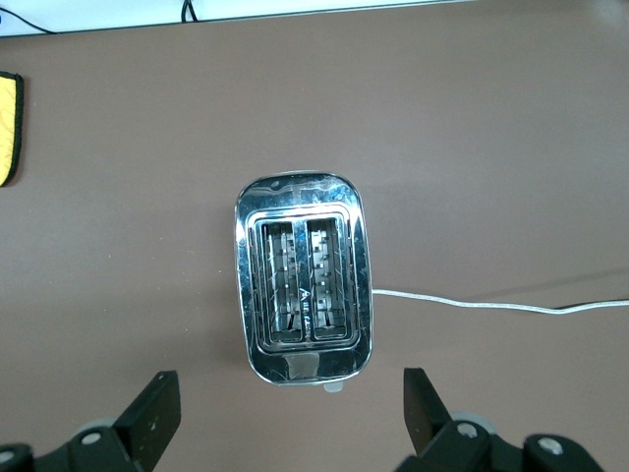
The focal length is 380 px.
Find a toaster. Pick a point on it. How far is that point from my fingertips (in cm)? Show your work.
Where the fingertips would meet: pixel (291, 376), depth ≈ 16.4 cm
Toaster: pixel (303, 285), depth ≈ 44.5 cm
Ahead = object depth - fingertip depth = 44.5 - 16.4 = 28.1 cm
Right of the fingertips ≈ -0.5 cm
Down from the fingertips ≈ -0.4 cm
Total distance = √(ahead² + right² + down²) = √(28.1² + (-0.5)² + (-0.4)²) = 28.1 cm
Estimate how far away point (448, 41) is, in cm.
61.7
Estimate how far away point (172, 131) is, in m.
0.616
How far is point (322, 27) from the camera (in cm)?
61.6
